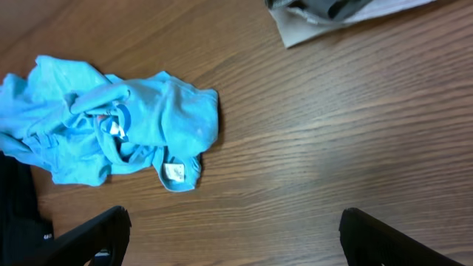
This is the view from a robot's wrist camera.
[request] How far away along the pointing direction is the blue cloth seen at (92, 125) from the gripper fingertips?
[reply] About 30.6 centimeters.
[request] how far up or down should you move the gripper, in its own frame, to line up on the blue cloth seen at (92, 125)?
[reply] Down by 8.9 centimeters.
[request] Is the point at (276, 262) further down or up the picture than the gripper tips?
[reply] Down.
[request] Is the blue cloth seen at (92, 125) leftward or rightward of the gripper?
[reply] Left.
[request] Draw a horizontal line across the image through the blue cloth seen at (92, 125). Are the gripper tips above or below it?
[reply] Below.
